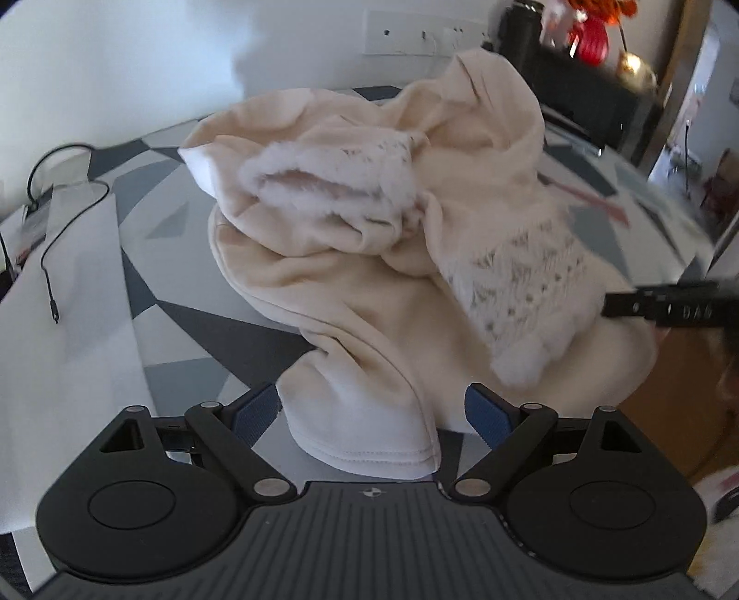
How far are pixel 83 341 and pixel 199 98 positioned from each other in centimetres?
38.8

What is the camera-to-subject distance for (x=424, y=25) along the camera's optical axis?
462mm

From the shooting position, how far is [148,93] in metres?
0.340

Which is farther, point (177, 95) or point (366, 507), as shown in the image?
point (177, 95)

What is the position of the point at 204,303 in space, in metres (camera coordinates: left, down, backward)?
(0.121, -0.001, -0.229)

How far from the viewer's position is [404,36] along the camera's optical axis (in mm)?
467

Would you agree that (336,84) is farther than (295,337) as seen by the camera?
Yes

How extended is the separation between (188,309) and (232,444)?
0.182 meters

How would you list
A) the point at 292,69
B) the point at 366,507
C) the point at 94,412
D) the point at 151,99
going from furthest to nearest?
the point at 292,69 → the point at 151,99 → the point at 94,412 → the point at 366,507

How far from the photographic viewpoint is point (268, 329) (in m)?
0.220

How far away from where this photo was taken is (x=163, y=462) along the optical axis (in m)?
0.060

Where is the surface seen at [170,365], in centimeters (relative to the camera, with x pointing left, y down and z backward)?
(13.2, 4.0, -19.6)

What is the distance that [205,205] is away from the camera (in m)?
0.295

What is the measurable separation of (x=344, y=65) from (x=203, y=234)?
0.405 meters

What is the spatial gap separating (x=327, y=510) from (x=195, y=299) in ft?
0.712

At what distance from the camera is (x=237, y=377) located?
0.197 meters

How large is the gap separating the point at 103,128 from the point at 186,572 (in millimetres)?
551

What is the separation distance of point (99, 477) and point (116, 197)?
0.377m

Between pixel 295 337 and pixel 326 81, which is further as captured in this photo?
pixel 326 81

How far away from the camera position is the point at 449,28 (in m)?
0.485

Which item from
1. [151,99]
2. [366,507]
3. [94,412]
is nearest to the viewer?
[366,507]

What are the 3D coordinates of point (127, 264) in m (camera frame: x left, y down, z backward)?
(0.213, -0.035, -0.244)

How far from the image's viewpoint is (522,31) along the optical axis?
46.2 cm
